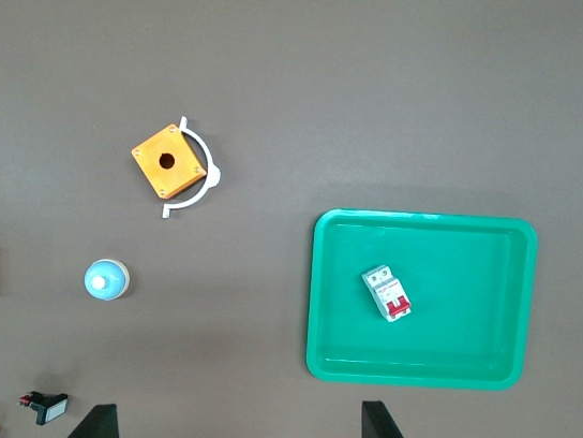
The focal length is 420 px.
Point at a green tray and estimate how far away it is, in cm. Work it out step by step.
Position in the image: (463, 268)
Edge pixels: (311, 293), (529, 305)
Span in pixels = √((529 - 311)² + (305 - 293)²) = 218 px
Actual span ≈ 32.7 cm
Depth = focal length · actual span / span in pixels = 420 · 32.7 / 218 = 63.0 cm
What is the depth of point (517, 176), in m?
0.624
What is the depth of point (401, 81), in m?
0.612
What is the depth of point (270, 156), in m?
0.627
